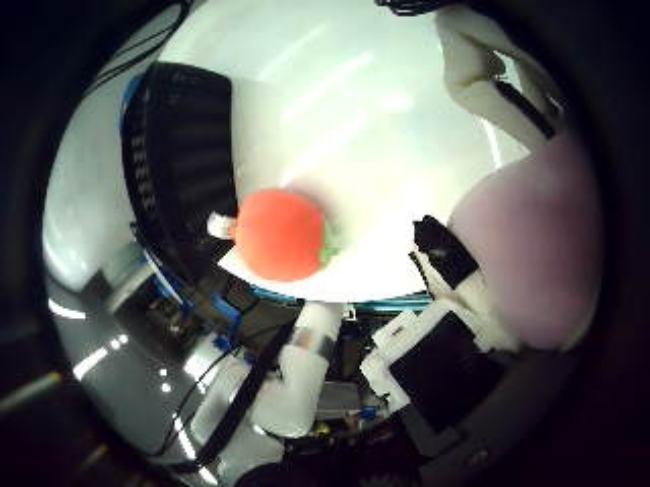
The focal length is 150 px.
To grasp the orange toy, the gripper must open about 3.5 inches.
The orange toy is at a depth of 5.5 inches.
